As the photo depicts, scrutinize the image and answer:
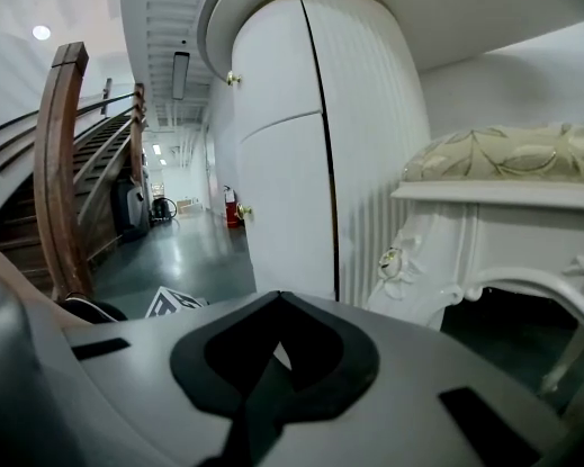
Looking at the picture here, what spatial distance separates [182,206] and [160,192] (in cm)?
66.7

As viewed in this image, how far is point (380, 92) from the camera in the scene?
0.502 ft

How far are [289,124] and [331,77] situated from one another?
76 millimetres

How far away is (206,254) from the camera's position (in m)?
1.139

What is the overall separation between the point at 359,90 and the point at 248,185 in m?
0.202

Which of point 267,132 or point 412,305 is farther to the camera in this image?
point 267,132

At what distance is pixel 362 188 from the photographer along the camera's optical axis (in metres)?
0.183

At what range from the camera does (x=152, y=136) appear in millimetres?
3150

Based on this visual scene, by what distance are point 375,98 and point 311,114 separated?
82 millimetres

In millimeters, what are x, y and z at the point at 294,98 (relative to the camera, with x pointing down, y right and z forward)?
(-160, 4, 166)

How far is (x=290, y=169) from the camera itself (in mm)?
196

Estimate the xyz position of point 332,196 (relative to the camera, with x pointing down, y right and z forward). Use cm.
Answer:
(-4.2, 4.7, 19.0)

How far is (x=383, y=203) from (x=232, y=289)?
702 millimetres

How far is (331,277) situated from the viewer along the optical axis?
0.707ft

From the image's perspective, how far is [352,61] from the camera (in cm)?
13.9

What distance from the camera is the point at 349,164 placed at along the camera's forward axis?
17.6 cm

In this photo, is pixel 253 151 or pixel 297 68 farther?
pixel 253 151

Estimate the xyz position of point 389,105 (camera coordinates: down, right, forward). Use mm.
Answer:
(-152, 122, 158)

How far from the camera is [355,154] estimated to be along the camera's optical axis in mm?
173

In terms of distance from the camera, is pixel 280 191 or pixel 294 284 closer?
pixel 280 191

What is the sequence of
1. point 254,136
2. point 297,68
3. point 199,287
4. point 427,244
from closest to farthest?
point 427,244 → point 297,68 → point 254,136 → point 199,287

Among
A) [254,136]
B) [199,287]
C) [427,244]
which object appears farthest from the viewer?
[199,287]

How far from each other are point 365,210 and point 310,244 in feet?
0.256
